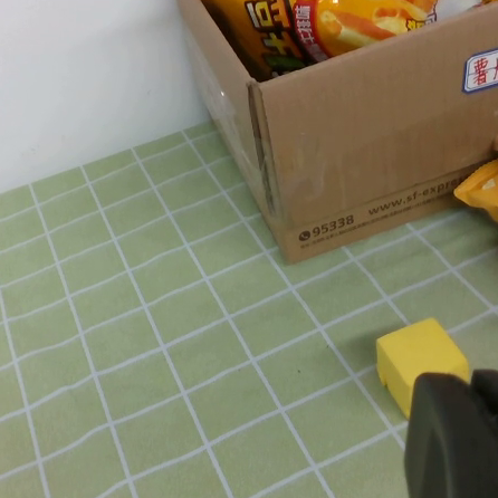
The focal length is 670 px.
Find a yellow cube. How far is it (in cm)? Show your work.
Location: (419, 358)
Opposite edges: (383, 384), (453, 341)
Size in pixels = √((453 - 383)² + (384 - 341)²) = 82 px
Real size ≈ 5.0 cm
Depth = focal length · real size / size in pixels = 670 · 5.0 / 82 = 40.9 cm
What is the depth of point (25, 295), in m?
0.539
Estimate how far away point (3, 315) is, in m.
0.528
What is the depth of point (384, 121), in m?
0.423
